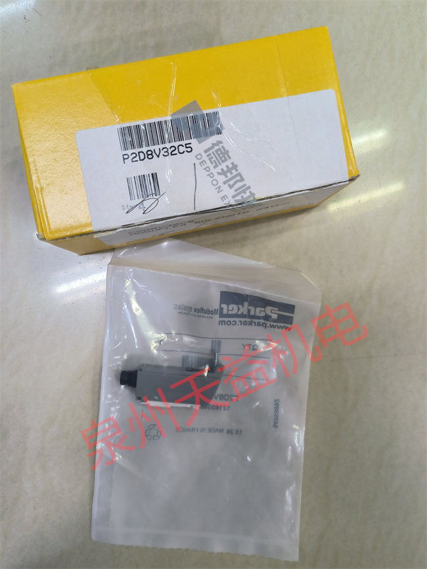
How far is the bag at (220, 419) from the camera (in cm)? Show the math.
Edge pixels: (204, 247), (204, 550)
Actual span ≈ 14.3 cm
Span in pixels = 550 - 247 = 303 px
Focal length ≈ 440 px
Depth = focal length · actual span / span in pixels = 440 · 14.3 / 303 = 20.8 cm
